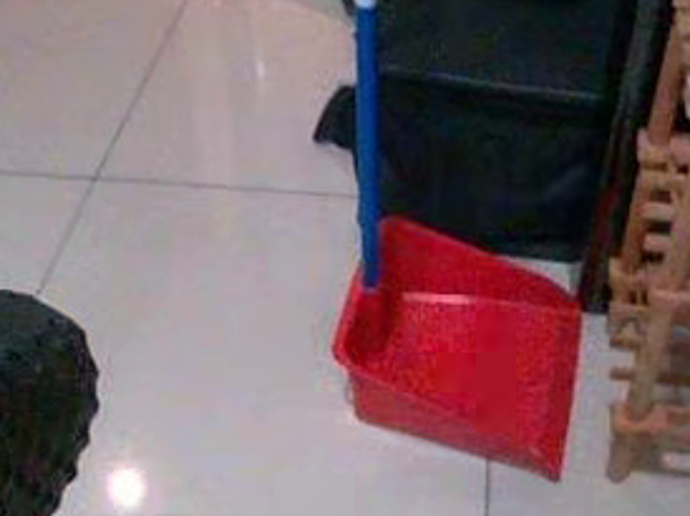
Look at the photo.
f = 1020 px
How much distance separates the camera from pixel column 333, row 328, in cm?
113.9 cm
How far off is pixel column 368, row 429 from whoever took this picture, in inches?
40.9 in
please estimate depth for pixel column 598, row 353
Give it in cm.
110.1 cm
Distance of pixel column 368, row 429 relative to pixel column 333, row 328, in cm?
14.3 cm
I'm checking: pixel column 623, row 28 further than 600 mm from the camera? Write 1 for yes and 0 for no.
1
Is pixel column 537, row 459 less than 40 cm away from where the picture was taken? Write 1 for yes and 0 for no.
0
